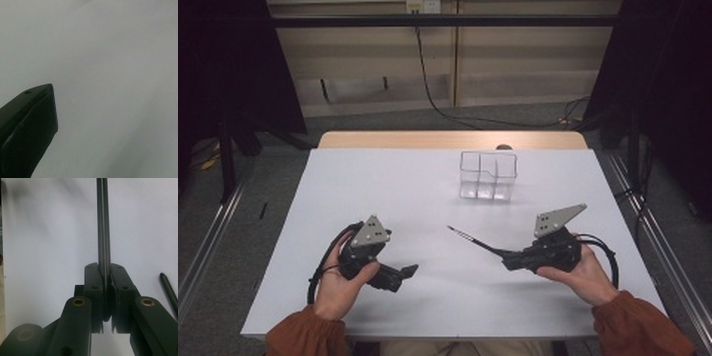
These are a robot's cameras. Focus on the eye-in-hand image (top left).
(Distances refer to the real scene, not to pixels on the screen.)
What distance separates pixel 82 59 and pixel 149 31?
82 mm

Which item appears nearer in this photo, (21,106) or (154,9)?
(21,106)

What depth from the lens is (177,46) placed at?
209 millimetres

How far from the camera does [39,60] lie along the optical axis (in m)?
0.23

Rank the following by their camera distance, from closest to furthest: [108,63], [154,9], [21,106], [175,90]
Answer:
[21,106] < [175,90] < [108,63] < [154,9]

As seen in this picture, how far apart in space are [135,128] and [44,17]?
174 mm

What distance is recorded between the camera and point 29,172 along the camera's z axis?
7.8cm

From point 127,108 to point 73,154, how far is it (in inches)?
2.22

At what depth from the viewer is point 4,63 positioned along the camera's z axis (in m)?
0.23

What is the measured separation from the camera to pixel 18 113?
0.07 metres

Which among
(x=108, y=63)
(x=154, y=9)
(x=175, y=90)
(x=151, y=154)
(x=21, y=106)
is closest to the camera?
(x=21, y=106)

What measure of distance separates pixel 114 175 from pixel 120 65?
10.1 centimetres

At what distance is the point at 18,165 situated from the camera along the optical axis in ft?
0.24

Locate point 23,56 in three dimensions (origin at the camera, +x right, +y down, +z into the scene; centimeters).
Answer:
(-6.5, -3.4, 23.5)

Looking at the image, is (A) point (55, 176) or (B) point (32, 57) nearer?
(A) point (55, 176)

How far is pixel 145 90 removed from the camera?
0.619 ft

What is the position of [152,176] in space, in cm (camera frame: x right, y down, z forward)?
(4.6, 6.3, 15.1)

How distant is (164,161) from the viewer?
0.15m

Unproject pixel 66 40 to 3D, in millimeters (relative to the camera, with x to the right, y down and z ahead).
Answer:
(-23, -52, 238)

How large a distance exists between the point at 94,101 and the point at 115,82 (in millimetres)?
27

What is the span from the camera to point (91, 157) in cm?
16.7

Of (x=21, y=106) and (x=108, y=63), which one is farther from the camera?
(x=108, y=63)

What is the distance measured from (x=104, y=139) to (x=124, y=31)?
12.2 cm
